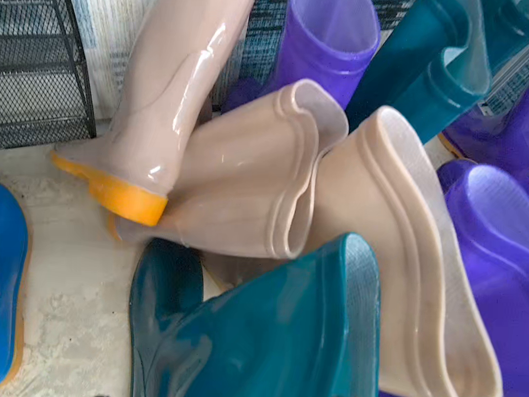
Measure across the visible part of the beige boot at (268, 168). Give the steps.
Physical span ≈ 15.6 cm
Edge pixels: (197, 248), (332, 97)
Apparent span = √((332 - 197)² + (248 - 97)²) = 203 px
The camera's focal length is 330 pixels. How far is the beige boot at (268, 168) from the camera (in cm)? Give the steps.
Depth = focal length · physical span / apparent span = 330 · 15.6 / 203 = 25.4 cm
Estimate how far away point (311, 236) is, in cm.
23.5
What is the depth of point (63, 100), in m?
0.46
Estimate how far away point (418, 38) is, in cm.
31.5
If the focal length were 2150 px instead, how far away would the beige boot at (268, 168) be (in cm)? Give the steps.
Depth = focal length · physical span / apparent span = 2150 · 15.6 / 203 = 165.2 cm
